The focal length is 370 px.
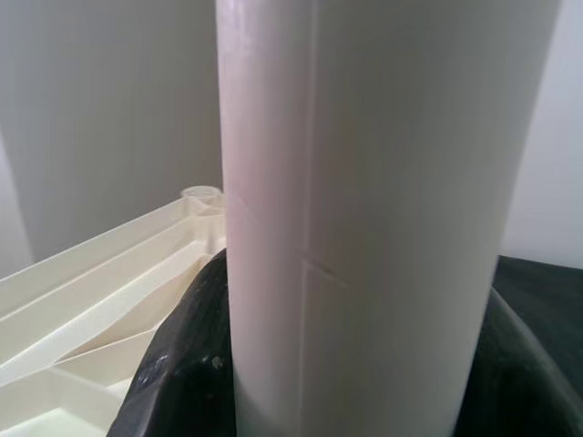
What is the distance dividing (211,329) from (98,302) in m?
0.308

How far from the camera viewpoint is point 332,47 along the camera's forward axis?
4.6 cm

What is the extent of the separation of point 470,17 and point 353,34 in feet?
0.047

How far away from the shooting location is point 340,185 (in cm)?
5.1

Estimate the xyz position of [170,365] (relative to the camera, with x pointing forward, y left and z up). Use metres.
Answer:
(0.056, 0.018, -0.023)

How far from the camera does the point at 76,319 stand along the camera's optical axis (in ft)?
0.974

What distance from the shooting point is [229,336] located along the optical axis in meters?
0.061

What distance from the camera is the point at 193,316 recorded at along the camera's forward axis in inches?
2.47

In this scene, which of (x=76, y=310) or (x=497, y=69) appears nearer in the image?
(x=497, y=69)

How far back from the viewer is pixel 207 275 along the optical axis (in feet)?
0.233

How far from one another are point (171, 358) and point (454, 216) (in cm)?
4.7

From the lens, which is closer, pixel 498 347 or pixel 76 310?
pixel 498 347

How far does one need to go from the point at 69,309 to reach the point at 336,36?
1.101 feet

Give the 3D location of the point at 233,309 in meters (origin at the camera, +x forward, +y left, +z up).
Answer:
(0.060, 0.009, -0.015)

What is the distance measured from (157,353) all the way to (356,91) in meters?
0.049

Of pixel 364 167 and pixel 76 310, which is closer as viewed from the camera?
pixel 364 167

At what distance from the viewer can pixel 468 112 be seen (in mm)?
48

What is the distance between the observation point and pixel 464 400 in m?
0.061

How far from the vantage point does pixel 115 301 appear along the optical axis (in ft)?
1.062

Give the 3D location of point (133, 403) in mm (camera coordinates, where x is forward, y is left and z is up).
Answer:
(55, 23, -28)
